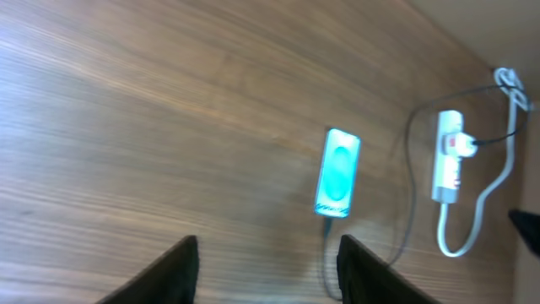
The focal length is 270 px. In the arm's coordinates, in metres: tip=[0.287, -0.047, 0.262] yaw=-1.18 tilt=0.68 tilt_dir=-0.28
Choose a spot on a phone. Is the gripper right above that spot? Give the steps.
Phone: at (342, 144)
Going straight down, the gripper lands at: (169, 190)
Error right in the picture ≈ 0.281 m
Error up in the picture ≈ 0.073 m
Picture right, in the arm's axes = (cos(yaw), sin(yaw)) = (cos(-1.18), sin(-1.18)) = (0.381, -0.925)
Picture up, in the arm's axes = (-sin(yaw), cos(yaw)) = (0.925, 0.381)
Move = error right × picture right + error up × picture up = 0.281 × (0.381, -0.925) + 0.073 × (0.925, 0.381) = (0.175, -0.232) m
Goal = tip + move = (0.287, -0.047) + (0.175, -0.232) = (0.462, -0.279) m
Length of the move = √(0.175² + (-0.232)²) = 0.291 m
Lined up (within 0.02 m)? 0.291 ≥ 0.02, so no
